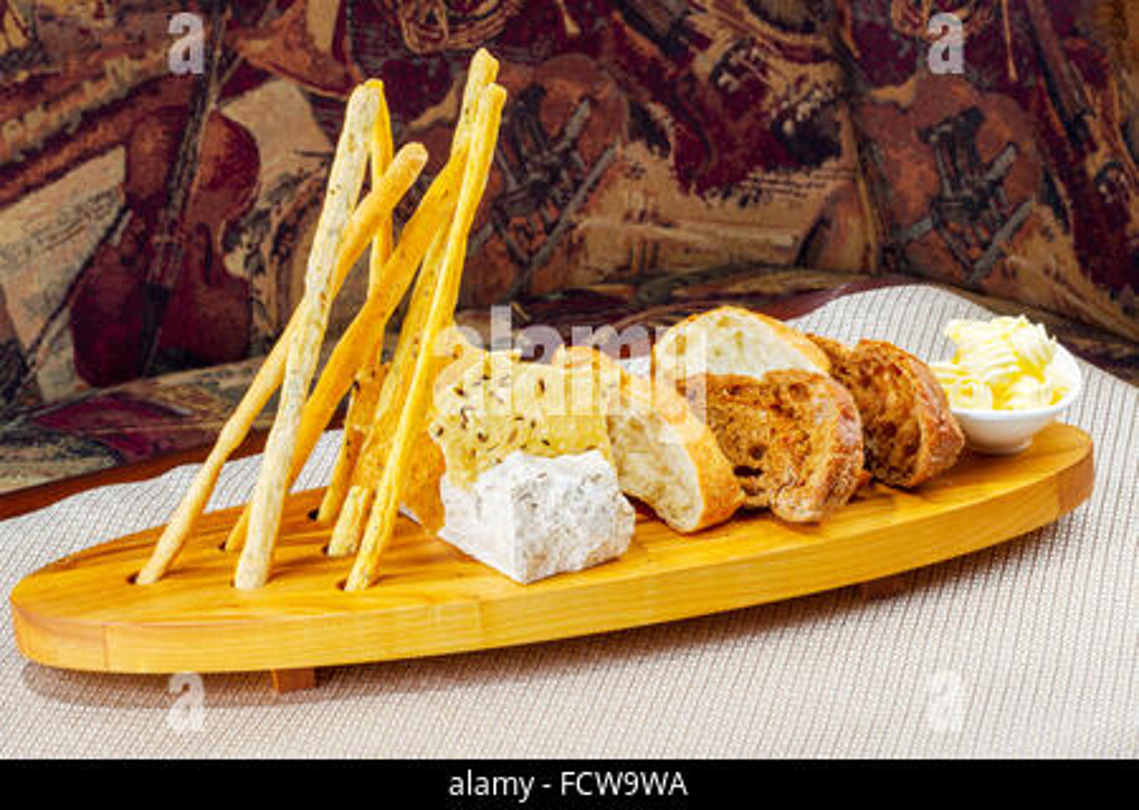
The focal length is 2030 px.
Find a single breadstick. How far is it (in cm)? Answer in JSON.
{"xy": [426, 350], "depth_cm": 79.0}
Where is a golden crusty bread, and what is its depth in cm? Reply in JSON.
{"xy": [661, 446], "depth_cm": 81.7}
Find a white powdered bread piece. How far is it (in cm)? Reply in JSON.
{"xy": [540, 515], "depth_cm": 76.5}
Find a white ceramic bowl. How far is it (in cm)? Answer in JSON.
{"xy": [1016, 421], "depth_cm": 86.6}
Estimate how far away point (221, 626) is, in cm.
74.9
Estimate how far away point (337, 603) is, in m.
0.76
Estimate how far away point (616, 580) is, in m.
0.77
